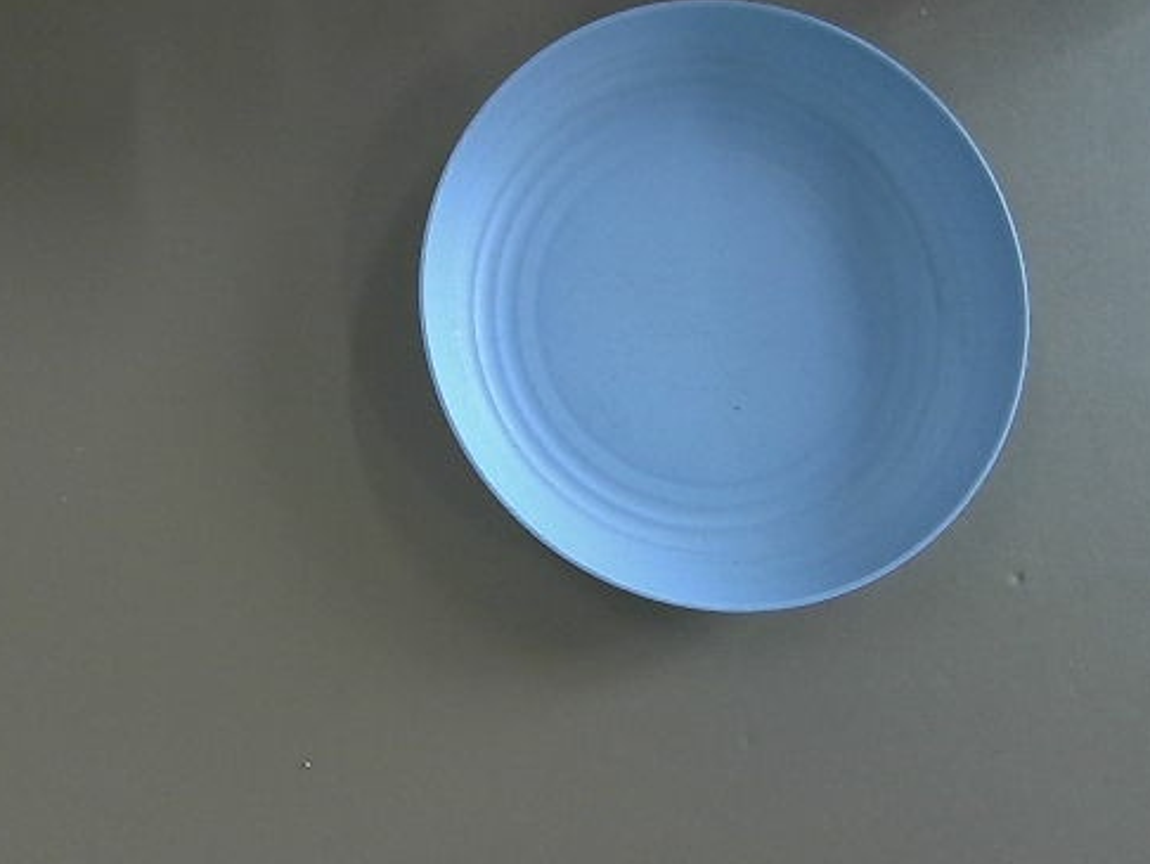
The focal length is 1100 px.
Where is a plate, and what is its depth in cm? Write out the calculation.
Location: (725, 280)
Opposite edges: (725, 1), (725, 609)
Size in the image = 609 - 1 = 608 px
Physical size ≈ 22.4 cm
Distance from the camera = focal length × physical size / size in the image = 1100 × 22.4 / 608 = 40.5 cm
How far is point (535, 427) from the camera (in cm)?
40.3
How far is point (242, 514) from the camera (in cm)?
39.5
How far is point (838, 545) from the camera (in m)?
0.402
